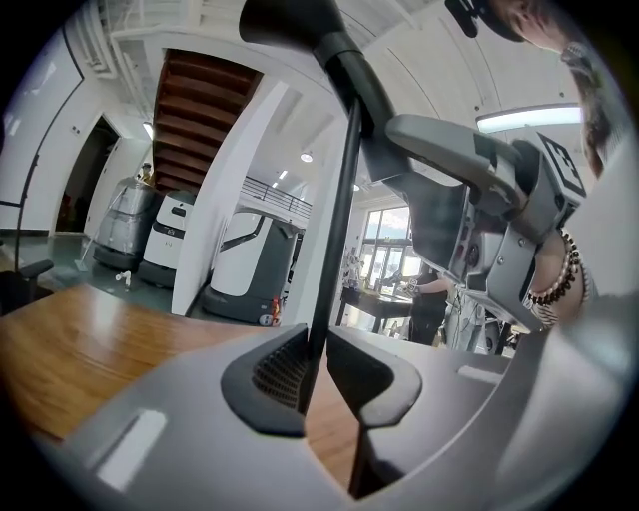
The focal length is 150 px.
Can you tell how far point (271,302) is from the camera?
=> 1.34 metres
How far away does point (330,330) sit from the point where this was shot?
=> 0.10 metres
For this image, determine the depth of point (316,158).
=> 5.87 metres
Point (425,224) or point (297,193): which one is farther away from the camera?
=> point (297,193)
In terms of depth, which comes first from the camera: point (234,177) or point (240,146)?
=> point (240,146)
